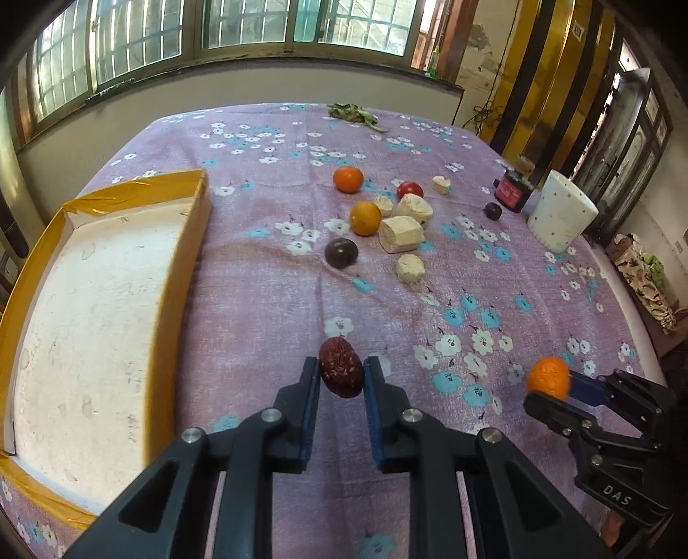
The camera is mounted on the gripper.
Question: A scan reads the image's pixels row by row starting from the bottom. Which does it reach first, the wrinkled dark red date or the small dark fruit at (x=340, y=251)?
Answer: The wrinkled dark red date.

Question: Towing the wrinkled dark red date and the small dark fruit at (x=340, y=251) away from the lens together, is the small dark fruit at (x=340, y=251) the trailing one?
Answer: No.

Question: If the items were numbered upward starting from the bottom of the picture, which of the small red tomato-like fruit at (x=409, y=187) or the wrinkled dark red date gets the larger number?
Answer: The small red tomato-like fruit.

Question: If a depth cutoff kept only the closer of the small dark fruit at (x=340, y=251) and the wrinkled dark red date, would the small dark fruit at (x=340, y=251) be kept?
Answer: No.

